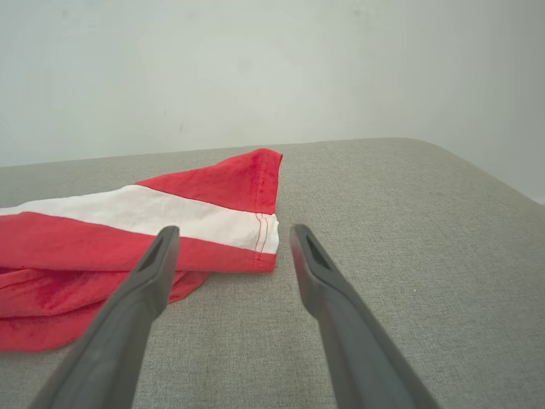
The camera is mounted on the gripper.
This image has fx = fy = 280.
farther from camera: the surface at column 453, row 123 or the surface at column 328, row 145? Answer in a sentence.

The surface at column 453, row 123 is deeper.

What's the distance to the surface at column 103, row 83 from the camera position? In inches, please. Tell me briefly.

Depth: 22.2 inches.

Estimate the camera's range to the surface at column 531, row 62. In inches, please. Tell me briefly.

Maybe 24.7 inches.

